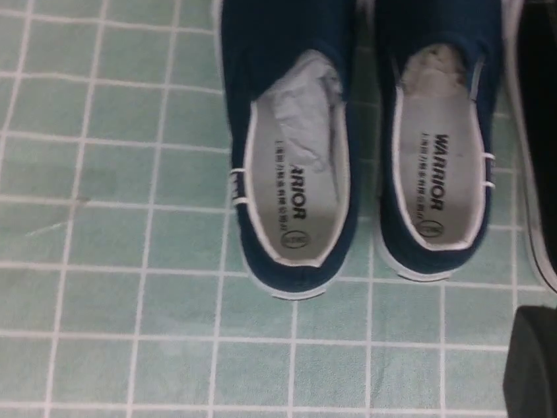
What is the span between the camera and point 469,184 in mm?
352

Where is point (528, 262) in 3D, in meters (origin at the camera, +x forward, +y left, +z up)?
(0.390, -0.168, -0.036)

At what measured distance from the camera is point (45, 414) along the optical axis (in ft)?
1.23

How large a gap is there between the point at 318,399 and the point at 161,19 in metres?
0.28

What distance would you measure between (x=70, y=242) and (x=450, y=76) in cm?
26.2

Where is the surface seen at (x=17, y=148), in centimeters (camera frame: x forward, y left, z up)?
(40.8, 17.1, 4.0)

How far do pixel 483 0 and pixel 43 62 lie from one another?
29.1cm

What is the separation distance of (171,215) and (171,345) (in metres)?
0.08

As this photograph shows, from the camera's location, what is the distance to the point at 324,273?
0.31 meters

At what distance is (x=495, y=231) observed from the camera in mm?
395

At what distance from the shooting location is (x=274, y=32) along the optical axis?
1.141ft

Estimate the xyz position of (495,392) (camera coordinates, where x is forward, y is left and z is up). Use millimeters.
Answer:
(371, -137, -117)

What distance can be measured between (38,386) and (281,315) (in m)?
0.15

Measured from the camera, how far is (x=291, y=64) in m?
0.33

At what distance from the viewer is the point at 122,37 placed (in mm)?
422

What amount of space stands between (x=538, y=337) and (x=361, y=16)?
34.3cm

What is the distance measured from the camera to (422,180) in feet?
1.22

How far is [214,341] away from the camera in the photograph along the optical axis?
1.256 ft
